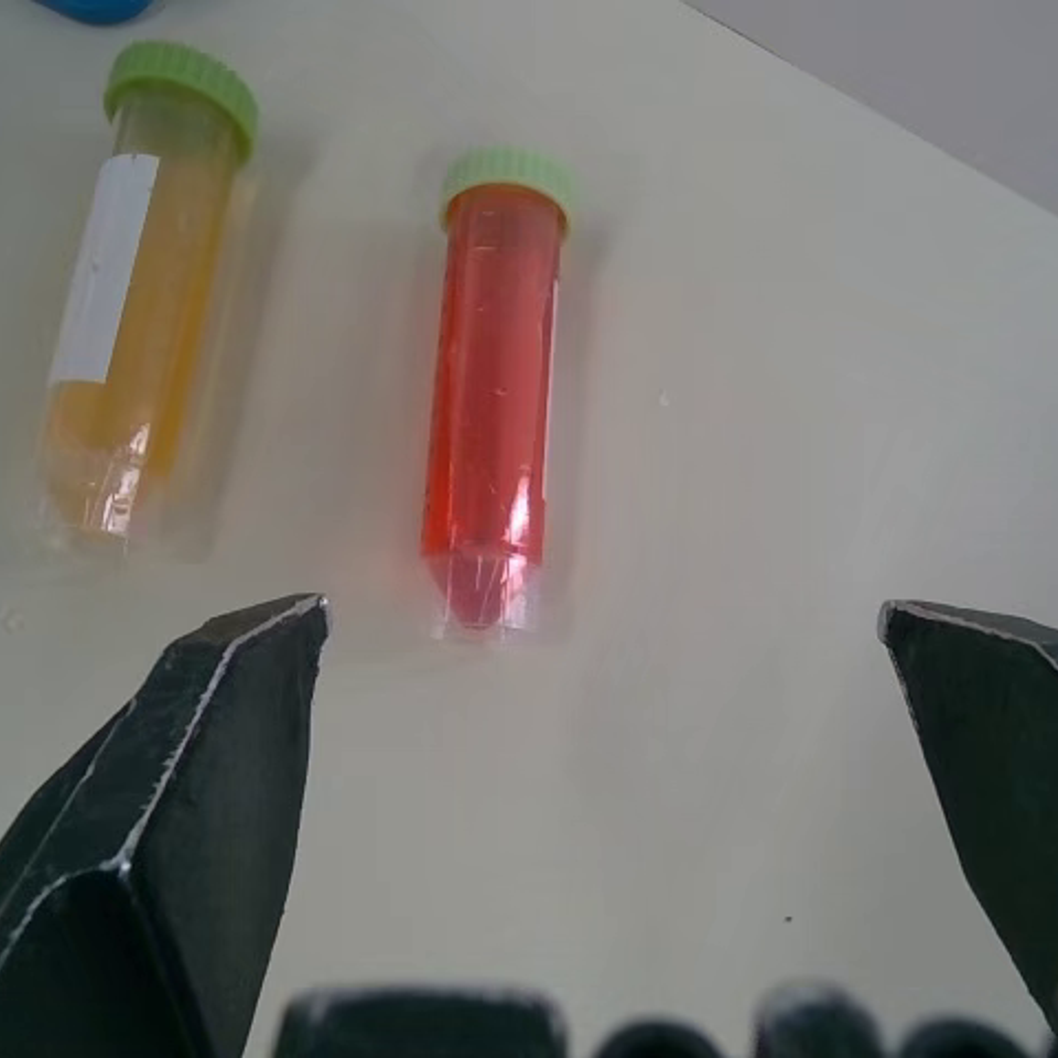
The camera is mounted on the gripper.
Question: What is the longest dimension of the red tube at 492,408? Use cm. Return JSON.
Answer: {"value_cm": 12.6}

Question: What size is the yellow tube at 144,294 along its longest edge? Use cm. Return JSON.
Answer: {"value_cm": 12.0}

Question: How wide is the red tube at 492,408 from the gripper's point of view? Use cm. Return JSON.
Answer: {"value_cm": 2.9}

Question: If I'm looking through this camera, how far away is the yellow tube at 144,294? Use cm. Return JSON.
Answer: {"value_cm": 19.9}

